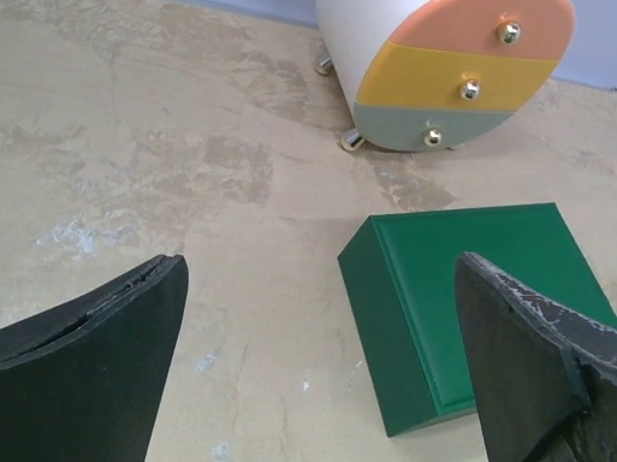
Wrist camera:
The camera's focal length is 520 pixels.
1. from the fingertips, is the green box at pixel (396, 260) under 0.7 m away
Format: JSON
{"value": true}
